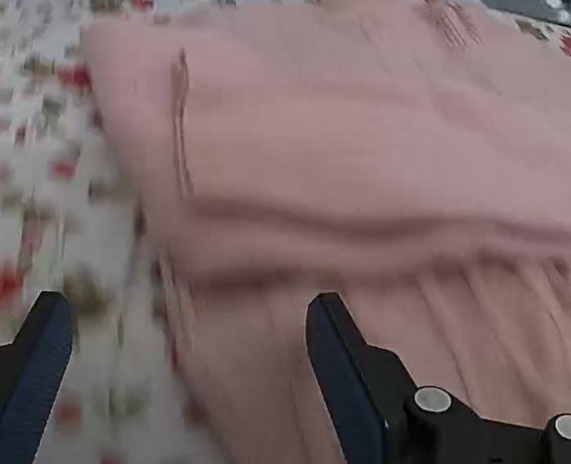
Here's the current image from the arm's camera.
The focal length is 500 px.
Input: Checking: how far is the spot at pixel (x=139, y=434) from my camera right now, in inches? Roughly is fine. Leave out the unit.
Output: 5
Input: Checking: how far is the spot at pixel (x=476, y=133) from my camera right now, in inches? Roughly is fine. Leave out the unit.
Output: 8
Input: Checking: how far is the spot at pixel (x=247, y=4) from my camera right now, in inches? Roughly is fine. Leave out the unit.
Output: 11
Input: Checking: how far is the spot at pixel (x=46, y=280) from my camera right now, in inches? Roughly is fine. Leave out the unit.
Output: 5
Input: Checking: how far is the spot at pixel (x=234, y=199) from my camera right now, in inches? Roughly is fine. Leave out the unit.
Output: 6
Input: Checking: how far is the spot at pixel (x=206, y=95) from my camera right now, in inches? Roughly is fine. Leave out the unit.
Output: 6
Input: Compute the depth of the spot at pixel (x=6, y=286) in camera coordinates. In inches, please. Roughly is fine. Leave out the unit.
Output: 5
